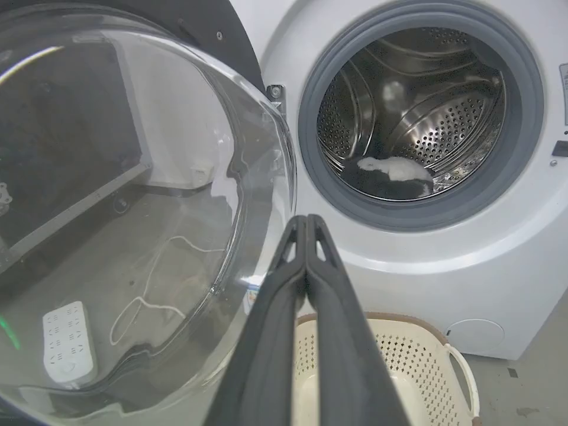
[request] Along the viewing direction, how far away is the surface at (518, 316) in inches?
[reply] Close to 19.3 in.
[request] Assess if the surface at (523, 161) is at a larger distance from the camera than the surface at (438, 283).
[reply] no
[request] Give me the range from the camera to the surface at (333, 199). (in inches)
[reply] 19.3 in or so.
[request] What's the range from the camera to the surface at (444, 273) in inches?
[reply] Close to 19.1 in.
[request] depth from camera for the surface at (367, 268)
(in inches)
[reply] About 20.6 in from the camera.
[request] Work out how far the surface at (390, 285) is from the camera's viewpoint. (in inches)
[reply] The camera is 20.9 in from the surface at (390, 285).
